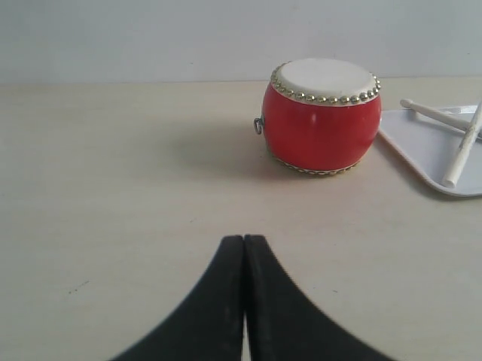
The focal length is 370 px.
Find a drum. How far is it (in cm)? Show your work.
Pixel: (318, 123)
Edge pixels: (264, 94), (375, 135)
Size in the image = sqrt((375 - 264)**2 + (135 - 94)**2) = 118 px
True size ~ 13.4 cm
Depth = focal length * true size / size in the image = 370 * 13.4 / 118 = 42.0 cm
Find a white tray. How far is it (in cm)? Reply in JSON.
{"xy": [427, 143], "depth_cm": 49.7}
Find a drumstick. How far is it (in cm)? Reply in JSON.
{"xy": [450, 178], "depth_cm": 41.4}
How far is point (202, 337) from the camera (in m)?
0.065
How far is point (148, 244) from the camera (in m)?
0.347
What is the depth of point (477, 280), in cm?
31.9
